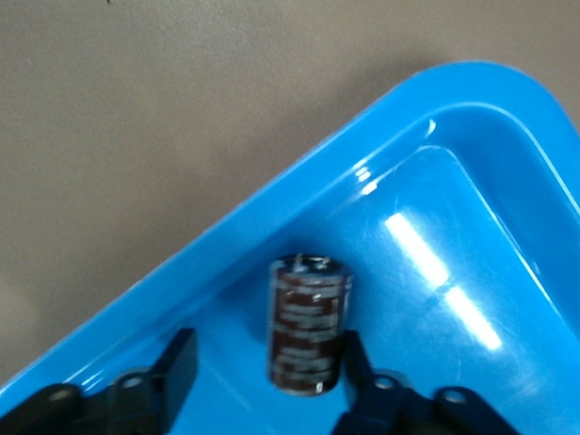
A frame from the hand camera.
Input: What's the distance to the dark brown capacitor near 308,325 from the camera position in cm? Digits only.
Output: 12.2
Input: Between the blue tray near 476,159 and the surface at 396,424, which is nearer the lens?
Output: surface at 396,424
Input: What's the length of the vector from the surface at 401,176 to the surface at 334,315 in cm? Digits only.
Output: 6.0
Input: How much deeper does the surface at 464,368 sit in the image than the surface at 334,315 in cm? Digits only.
Output: 3.2
Input: Which is closer to where the photo was taken from, the surface at 529,86 or the surface at 184,242?
Output: surface at 529,86
Input: How far back from the lens is the surface at 401,176 in cm? Digits only.
Output: 14.3
Input: Depth of the surface at 505,83 from the viewer in cm? Digits only.
Output: 10.8
